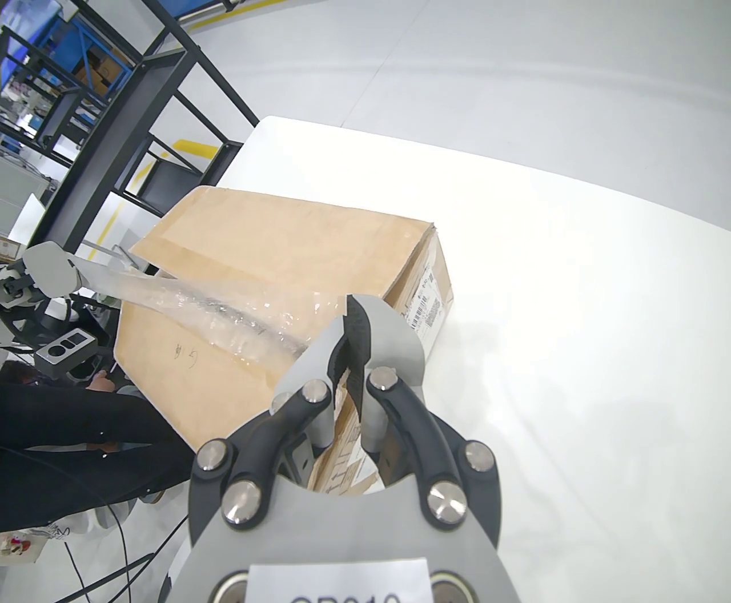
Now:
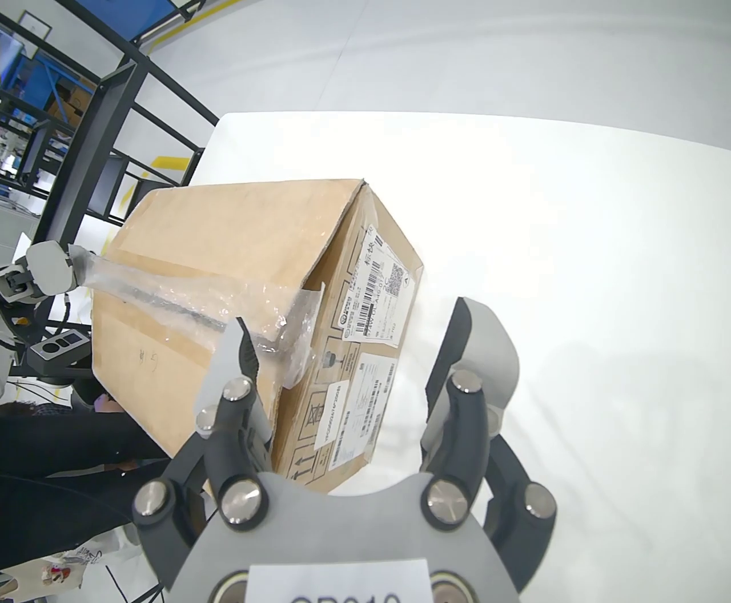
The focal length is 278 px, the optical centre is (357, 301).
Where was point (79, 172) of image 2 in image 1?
[108, 148]
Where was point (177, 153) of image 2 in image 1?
[203, 140]
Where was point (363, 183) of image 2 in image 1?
[432, 226]
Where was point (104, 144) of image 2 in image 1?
[141, 126]
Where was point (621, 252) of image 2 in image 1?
[642, 316]
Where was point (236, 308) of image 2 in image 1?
[295, 321]
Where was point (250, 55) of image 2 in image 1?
[288, 56]
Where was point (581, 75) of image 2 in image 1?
[607, 127]
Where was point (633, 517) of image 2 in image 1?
[624, 561]
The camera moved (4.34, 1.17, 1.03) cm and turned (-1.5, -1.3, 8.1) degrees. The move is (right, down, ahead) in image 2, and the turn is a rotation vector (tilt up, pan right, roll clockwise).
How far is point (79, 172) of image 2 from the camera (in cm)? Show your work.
Same point in image 1: (108, 148)
Lens distortion: too large to triangulate
Estimated depth ≈ 63.0 cm
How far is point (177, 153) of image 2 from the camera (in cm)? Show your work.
Same point in image 1: (203, 140)
Lens distortion: too large to triangulate
Estimated depth ≈ 182.6 cm
